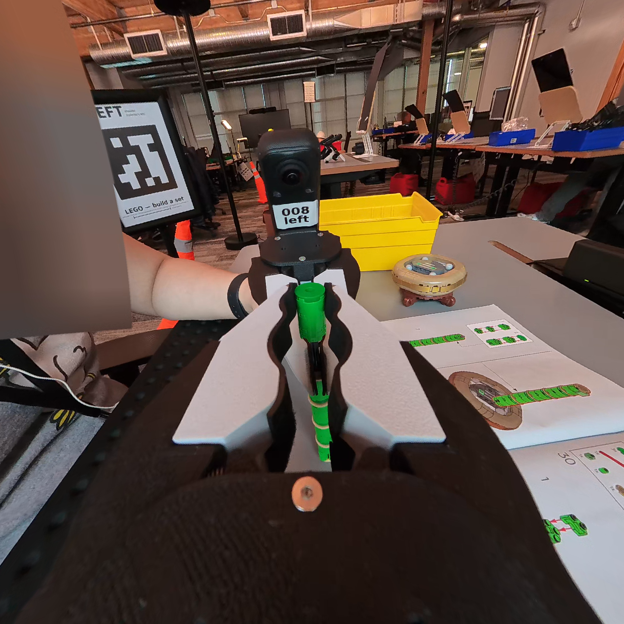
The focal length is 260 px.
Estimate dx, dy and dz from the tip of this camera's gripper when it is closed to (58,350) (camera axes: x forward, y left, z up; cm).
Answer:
(11.0, 25.3, -5.2)

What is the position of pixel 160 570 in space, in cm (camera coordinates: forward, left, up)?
(4.1, 2.4, -4.1)

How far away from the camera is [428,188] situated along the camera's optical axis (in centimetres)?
293.8

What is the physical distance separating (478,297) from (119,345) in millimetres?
659

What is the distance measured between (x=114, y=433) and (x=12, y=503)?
0.239 ft

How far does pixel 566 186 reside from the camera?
1998 millimetres

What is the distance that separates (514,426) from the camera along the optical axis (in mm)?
216

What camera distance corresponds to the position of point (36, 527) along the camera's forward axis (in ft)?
0.593

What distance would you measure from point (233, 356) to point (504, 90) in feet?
14.816

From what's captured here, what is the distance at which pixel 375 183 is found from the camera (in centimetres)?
173.2

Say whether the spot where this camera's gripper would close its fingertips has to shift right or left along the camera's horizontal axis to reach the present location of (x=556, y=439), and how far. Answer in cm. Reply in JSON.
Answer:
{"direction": "right", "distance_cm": 19.7}

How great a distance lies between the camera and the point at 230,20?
489.4cm

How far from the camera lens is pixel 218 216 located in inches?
167.58

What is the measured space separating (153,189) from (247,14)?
6.680 meters

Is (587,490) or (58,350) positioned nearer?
(587,490)

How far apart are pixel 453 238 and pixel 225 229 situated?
3.449m

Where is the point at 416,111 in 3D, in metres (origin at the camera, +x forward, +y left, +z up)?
(3.799, -1.521, 2.907)

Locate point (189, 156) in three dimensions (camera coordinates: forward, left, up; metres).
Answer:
(2.914, 1.362, 1.731)

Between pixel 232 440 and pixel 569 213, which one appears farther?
pixel 569 213

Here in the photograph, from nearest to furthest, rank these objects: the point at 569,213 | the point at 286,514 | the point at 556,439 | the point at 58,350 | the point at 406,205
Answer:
the point at 286,514 < the point at 556,439 < the point at 58,350 < the point at 406,205 < the point at 569,213

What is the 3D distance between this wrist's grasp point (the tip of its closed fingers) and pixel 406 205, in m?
0.567

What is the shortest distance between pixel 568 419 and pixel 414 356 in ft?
0.759

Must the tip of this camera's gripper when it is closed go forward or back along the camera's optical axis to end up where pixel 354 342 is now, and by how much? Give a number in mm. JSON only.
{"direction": "back", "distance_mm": 58}

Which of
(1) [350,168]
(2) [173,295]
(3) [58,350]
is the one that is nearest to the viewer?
(3) [58,350]

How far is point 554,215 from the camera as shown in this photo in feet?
7.494

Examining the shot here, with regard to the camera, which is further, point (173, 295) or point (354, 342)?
point (173, 295)

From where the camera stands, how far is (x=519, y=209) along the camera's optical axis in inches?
112.77
